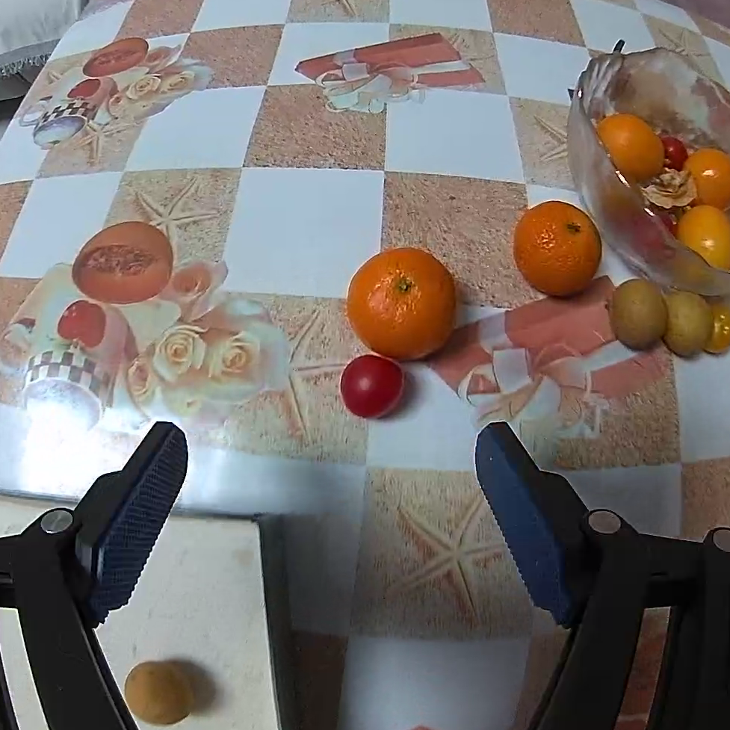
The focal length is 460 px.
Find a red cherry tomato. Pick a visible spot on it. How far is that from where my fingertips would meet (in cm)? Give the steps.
Where the fingertips would meet: pixel (329, 424), depth ≈ 13.1 cm
Red cherry tomato: pixel (373, 382), depth ≈ 14.9 cm
Ahead = object depth - fingertip depth = 14.9 - 13.1 = 1.8 cm
Right of the fingertips ≈ 1.4 cm
Down from the fingertips ≈ -0.9 cm
Distance = sqrt(ahead^2 + right^2 + down^2) = sqrt(1.8^2 + 1.4^2 + (-0.9)^2) = 2.5 cm
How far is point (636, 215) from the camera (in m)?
0.14
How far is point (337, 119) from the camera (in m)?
0.22
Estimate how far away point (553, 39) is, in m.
0.24
